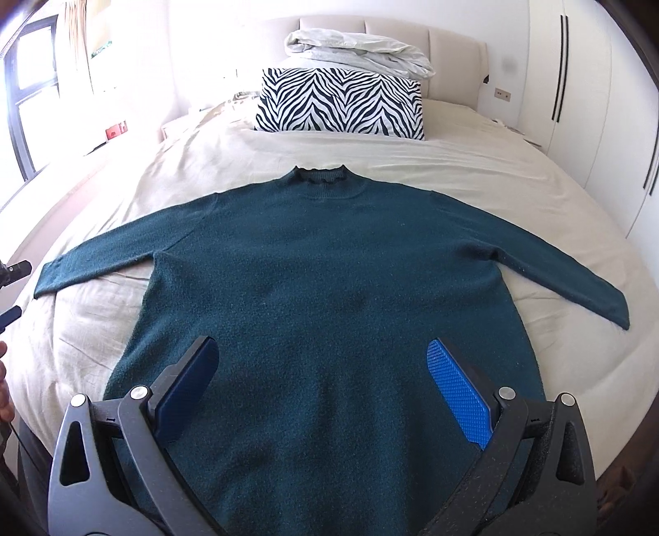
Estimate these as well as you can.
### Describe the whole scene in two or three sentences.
A dark teal sweater is spread out on a bed with a cream sheet, with a zebra-striped pillow and a folded pale cover near the padded headboard. Two black gripper jaws with blue pads reach in from the bottom of the view. There is a bright window on the left and white cupboards on the right.

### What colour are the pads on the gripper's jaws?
The pads on the jaws are blue.

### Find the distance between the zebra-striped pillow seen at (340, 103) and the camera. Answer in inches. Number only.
28.4

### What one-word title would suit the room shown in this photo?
Bedroom

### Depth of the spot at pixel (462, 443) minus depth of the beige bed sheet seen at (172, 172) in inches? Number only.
-15.5

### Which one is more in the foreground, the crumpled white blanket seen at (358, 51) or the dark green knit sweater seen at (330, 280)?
dark green knit sweater

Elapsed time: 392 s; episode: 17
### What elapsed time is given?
392 s

